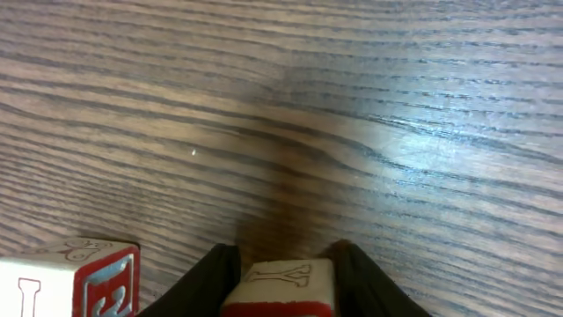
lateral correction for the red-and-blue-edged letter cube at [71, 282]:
0.061 m to the left
